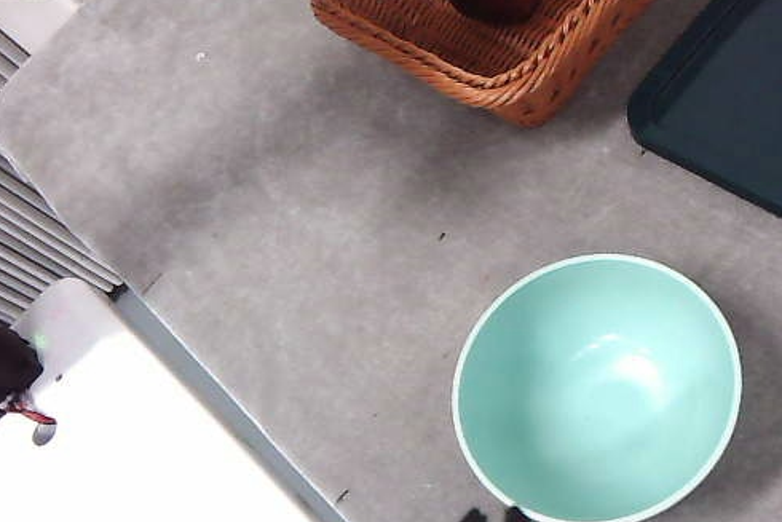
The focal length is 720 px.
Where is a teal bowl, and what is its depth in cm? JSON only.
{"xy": [597, 377], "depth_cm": 35.3}
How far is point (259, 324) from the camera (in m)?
0.44
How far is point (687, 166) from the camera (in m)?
0.38
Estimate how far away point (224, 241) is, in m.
0.48
